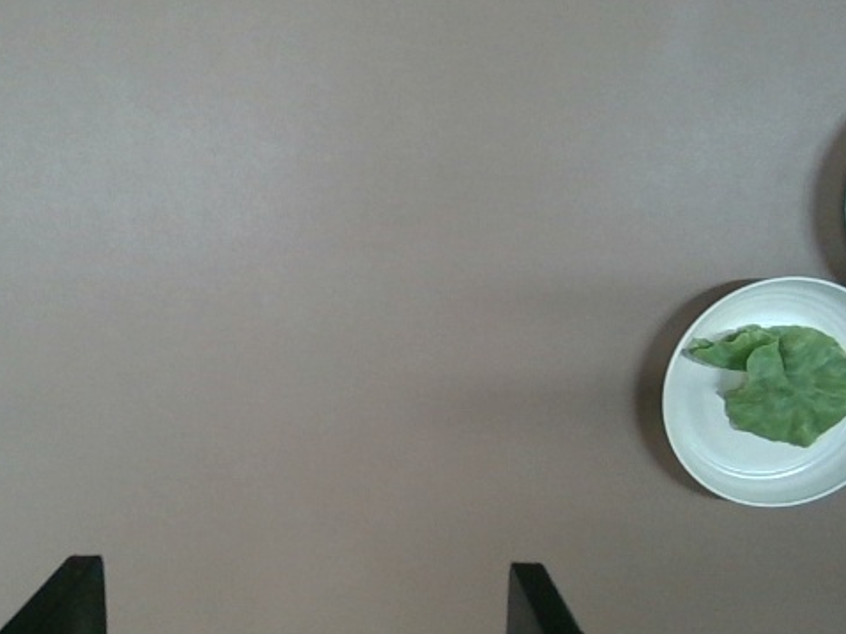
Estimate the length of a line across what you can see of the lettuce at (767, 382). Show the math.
Actual span ≈ 10.5 cm
Opposite edges: (726, 411), (833, 338)
Span in the image = √((833 - 726)² + (411 - 338)²) = 130 px
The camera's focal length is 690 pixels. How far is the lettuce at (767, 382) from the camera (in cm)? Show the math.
Distance from the camera = focal length × actual span / span in the image = 690 × 10.5 / 130 = 55.7 cm
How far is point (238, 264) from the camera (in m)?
0.59
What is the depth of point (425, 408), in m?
0.61
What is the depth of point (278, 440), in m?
0.62
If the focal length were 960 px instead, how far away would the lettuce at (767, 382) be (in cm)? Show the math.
Distance from the camera = focal length × actual span / span in the image = 960 × 10.5 / 130 = 77.5 cm
